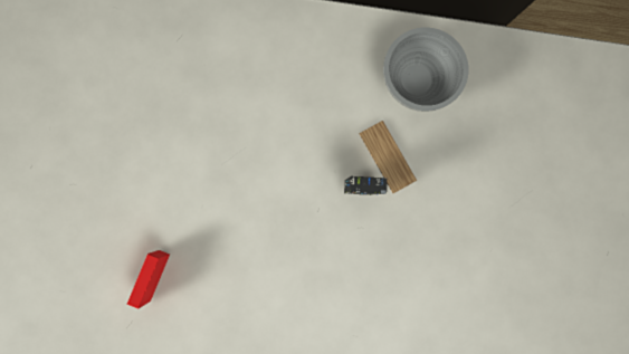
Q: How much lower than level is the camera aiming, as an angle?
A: 86°
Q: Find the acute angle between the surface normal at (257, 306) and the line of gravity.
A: 0°
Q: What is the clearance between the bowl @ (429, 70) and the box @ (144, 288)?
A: 11.0 in
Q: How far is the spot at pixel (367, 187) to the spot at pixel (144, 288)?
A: 9.2 in
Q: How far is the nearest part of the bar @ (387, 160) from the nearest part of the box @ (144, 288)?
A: 9.3 in
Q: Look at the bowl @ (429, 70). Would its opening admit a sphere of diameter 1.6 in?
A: yes
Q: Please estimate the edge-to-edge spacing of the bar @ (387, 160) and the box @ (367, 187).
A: 0.4 in
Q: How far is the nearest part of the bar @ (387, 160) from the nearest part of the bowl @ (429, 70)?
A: 1.1 in
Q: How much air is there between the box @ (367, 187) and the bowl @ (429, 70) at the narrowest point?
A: 3.0 in
